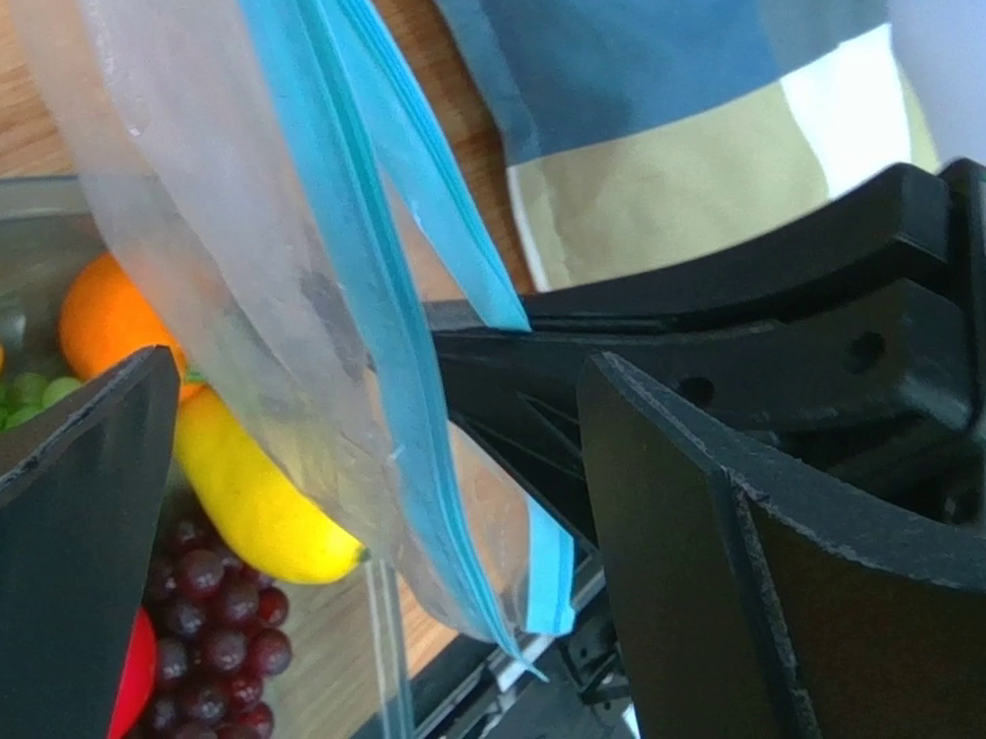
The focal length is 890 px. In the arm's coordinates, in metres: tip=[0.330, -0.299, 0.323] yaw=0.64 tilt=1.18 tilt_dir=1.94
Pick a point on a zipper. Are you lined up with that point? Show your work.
Zipper: at (355, 240)
Going straight down, the gripper lands at: (10, 420)
Gap right in the picture ≈ -0.003 m
Gap up in the picture ≈ 0.023 m
Picture right, in the arm's axes = (cos(yaw), sin(yaw)) = (cos(0.64), sin(0.64)) = (0.802, 0.597)
Picture up, in the arm's axes = (-sin(yaw), cos(yaw)) = (-0.597, 0.802)
Move = gap right × picture right + gap up × picture up = -0.003 × (0.802, 0.597) + 0.023 × (-0.597, 0.802) = (-0.016, 0.017) m
New position = tip + move = (0.330, -0.299) + (-0.016, 0.017) = (0.314, -0.282) m
Length of the move = √((-0.016)² + 0.017²) = 0.023 m
Lined up (within 0.02 m)? 0.023 ≥ 0.02, so no
